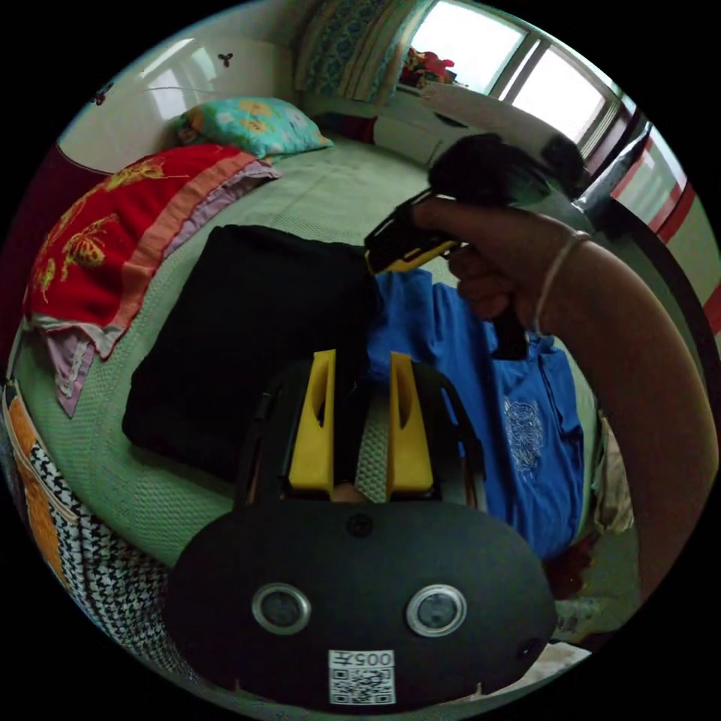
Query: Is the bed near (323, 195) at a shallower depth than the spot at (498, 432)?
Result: No.
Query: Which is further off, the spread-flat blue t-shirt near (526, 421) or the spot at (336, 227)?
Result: Between the spread-flat blue t-shirt near (526, 421) and the spot at (336, 227), the greater distance from the camera belongs to the spot at (336, 227).
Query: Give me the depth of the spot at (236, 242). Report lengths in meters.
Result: The camera is separated from the spot at (236, 242) by 0.277 meters.
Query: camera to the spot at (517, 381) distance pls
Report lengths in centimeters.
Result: The distance between the lens and the spot at (517, 381) is 36.3 centimeters.
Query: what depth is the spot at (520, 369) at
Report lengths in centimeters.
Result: The spot at (520, 369) has a depth from the camera of 38.0 centimeters.
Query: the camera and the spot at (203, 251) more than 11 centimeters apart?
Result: Yes.
